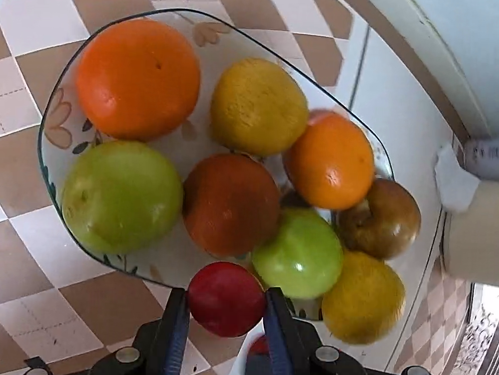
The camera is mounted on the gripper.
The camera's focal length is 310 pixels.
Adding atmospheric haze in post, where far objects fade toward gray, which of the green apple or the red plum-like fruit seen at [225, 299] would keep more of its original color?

the red plum-like fruit

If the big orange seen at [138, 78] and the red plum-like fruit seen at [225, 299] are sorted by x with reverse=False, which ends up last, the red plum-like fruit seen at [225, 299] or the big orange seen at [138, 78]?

the red plum-like fruit

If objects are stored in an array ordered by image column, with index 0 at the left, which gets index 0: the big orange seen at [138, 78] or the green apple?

the big orange

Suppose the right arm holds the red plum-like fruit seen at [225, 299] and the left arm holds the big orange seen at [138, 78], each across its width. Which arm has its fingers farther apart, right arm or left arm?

left arm

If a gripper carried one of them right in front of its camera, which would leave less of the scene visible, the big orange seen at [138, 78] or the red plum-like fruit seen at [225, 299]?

the big orange

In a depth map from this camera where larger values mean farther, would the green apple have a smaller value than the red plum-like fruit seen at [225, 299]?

no

